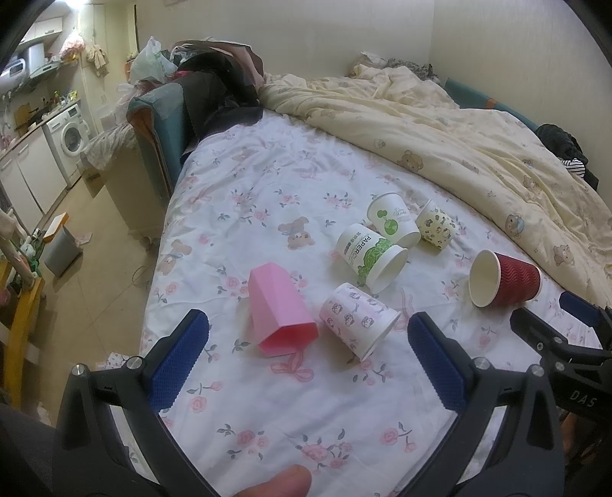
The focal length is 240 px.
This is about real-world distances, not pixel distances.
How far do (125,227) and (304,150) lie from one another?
3.700ft

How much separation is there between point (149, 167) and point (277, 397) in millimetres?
526

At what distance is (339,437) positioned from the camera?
0.18 meters

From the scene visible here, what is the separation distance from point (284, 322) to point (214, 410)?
0.13m

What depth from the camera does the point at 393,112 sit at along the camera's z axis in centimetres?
66.4

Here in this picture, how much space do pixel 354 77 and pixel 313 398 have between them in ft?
4.85

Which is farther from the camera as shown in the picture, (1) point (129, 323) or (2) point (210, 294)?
(1) point (129, 323)

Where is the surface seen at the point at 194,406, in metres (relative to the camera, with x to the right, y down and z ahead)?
(-0.118, 0.169, 0.184)

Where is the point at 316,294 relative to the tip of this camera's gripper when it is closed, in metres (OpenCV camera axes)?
(0.012, 0.030, 0.174)

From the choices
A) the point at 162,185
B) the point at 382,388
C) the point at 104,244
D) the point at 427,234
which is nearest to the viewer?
the point at 382,388

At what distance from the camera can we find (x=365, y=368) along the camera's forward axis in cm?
24.0

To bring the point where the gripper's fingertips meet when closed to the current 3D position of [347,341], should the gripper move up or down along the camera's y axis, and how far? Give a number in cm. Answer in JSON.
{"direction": "down", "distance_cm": 6.4}

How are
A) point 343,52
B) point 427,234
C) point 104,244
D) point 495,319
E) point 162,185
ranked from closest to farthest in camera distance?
point 495,319 → point 427,234 → point 162,185 → point 104,244 → point 343,52

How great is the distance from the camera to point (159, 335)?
226 millimetres

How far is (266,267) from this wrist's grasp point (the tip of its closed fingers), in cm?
15.4

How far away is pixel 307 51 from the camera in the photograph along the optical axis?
1.13 meters

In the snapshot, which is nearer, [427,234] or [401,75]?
[427,234]

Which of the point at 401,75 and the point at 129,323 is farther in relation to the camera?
the point at 401,75

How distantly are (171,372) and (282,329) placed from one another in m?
0.15

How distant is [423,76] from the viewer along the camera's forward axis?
1.14 m

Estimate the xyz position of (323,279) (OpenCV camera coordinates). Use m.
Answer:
(0.022, 0.047, 0.322)

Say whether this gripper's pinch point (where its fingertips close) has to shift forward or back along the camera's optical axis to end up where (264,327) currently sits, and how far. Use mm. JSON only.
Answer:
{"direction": "forward", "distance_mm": 89}

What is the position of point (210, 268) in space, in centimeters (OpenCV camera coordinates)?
(-13.6, 3.3, 31.0)

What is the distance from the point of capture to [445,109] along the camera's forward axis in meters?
0.76

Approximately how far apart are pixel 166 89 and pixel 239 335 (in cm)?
54.6

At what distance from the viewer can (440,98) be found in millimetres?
946

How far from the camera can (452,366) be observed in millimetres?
65
